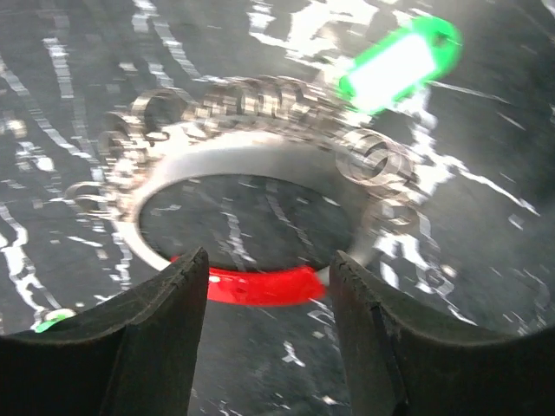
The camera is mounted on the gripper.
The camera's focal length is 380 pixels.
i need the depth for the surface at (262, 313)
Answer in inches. 7.7 in
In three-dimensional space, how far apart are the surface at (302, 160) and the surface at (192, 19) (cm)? 7.6 cm
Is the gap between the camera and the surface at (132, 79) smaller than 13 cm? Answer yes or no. No
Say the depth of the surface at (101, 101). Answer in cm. 17.5 cm
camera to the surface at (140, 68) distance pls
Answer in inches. 6.6 in
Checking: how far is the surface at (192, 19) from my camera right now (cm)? 15.9 cm
